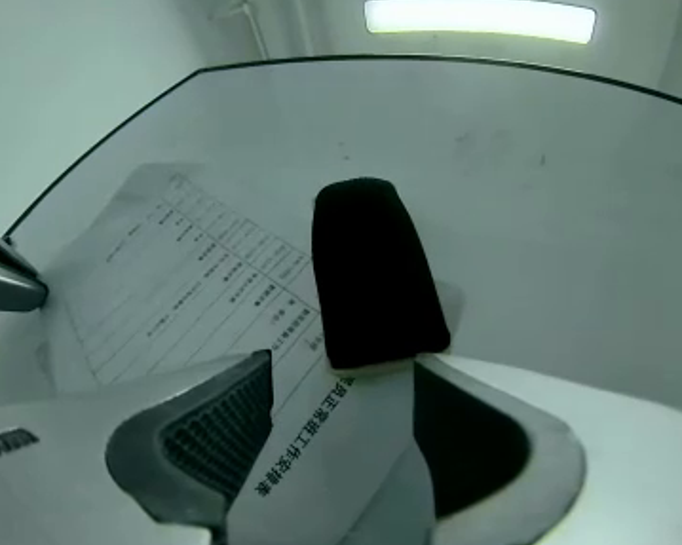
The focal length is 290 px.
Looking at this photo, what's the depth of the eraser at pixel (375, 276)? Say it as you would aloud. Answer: One hundred thirty-nine millimetres.
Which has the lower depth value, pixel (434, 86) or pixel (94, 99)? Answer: Pixel (434, 86).
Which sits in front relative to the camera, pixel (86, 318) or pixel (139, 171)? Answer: Pixel (86, 318).
